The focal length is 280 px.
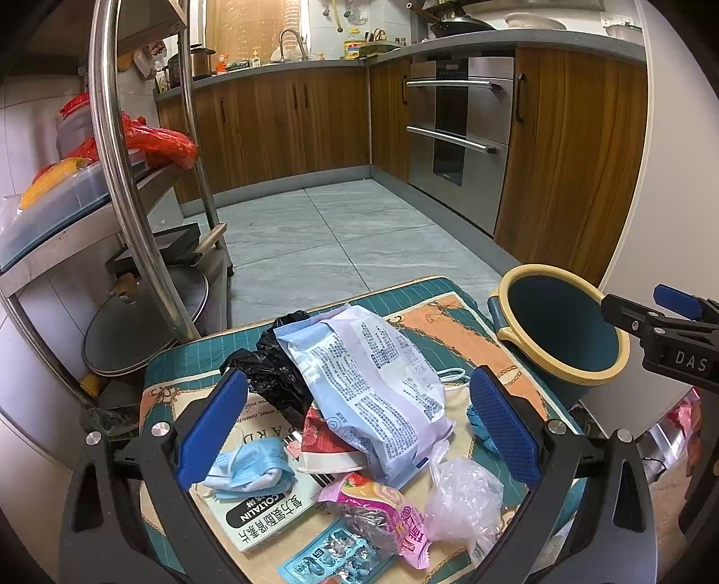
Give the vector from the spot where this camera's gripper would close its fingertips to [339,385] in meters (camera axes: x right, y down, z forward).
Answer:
(-0.013, 0.037, 0.082)

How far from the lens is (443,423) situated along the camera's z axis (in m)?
0.23

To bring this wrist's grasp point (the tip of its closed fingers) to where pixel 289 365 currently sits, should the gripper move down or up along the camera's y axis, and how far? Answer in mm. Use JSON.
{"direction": "down", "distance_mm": 28}

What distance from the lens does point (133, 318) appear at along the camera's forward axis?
0.41 metres

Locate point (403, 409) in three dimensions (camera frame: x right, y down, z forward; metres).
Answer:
(0.040, 0.096, 0.216)

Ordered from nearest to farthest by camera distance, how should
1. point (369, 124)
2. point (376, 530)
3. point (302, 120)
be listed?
point (376, 530) < point (302, 120) < point (369, 124)

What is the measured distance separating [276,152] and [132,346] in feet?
4.47

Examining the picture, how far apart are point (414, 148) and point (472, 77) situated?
49.8cm

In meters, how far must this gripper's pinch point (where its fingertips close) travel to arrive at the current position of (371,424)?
0.09

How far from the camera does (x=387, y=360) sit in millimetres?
257

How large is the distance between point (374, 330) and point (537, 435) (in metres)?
0.21

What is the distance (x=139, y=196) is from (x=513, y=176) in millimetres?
855

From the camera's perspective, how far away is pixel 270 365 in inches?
9.31

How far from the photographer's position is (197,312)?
428 mm

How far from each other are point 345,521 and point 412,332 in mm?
253

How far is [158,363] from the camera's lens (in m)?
0.32

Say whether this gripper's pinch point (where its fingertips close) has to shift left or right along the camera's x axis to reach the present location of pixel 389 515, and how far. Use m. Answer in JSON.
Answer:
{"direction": "right", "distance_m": 0.025}

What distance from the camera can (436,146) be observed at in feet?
3.14

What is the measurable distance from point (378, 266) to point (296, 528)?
2.623 ft

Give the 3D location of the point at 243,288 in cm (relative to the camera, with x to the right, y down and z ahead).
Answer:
(-36.3, -2.1, 84.0)

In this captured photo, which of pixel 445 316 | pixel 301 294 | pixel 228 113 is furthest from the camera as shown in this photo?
pixel 228 113

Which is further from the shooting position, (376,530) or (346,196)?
(346,196)

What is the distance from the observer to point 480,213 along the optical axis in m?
0.85

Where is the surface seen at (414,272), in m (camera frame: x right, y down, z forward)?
(0.190, -0.075, 0.879)

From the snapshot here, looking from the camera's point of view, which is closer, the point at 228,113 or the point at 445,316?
the point at 445,316

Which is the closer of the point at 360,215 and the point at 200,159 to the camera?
the point at 200,159

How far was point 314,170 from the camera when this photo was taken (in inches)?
59.98
